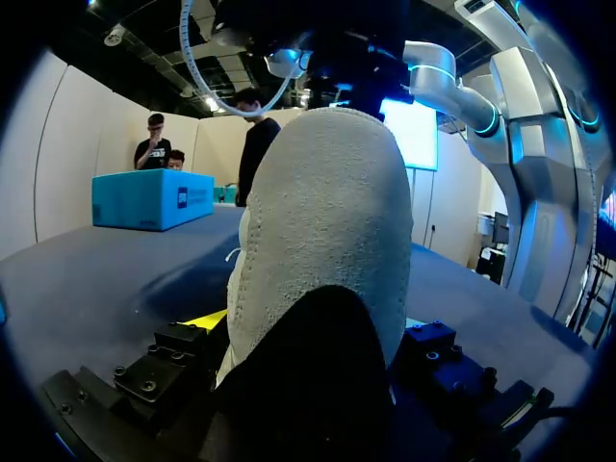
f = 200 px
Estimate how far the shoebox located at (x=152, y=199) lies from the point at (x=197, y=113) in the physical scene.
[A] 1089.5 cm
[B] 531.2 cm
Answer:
B
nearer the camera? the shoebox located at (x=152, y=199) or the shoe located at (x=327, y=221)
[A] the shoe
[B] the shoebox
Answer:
A
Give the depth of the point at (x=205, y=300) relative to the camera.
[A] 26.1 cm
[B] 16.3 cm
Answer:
B
